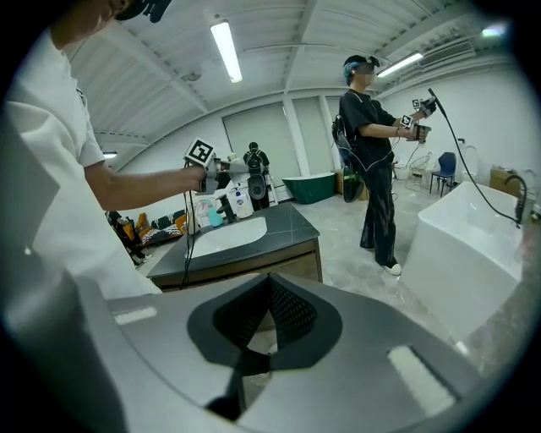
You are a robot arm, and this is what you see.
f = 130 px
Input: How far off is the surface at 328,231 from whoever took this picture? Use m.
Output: Looks like 1.670 metres.
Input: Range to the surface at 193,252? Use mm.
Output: 556 millimetres, roughly.
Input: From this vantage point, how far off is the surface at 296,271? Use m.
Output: Estimated at 0.483 metres.
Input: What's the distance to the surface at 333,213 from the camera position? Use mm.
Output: 2073 millimetres.
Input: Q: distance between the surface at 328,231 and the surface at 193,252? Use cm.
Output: Roughly 161.7 centimetres.
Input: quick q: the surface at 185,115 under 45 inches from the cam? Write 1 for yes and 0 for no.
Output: 0
